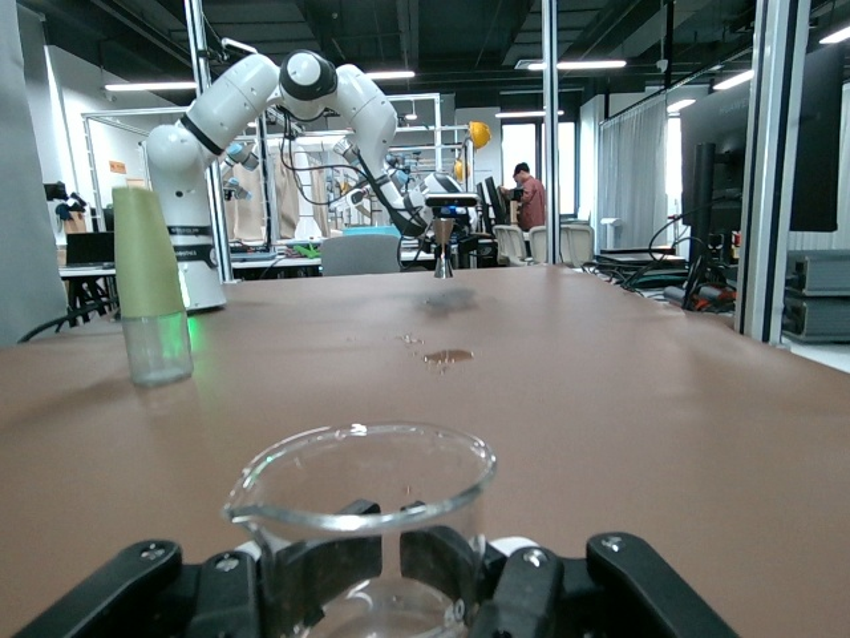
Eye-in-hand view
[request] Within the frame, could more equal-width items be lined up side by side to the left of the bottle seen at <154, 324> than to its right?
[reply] No.
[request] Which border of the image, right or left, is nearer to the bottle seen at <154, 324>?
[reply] Left.
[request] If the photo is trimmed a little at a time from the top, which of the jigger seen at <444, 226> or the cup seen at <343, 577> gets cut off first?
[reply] The jigger.
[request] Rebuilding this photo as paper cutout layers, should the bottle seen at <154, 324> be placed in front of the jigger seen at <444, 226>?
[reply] Yes.
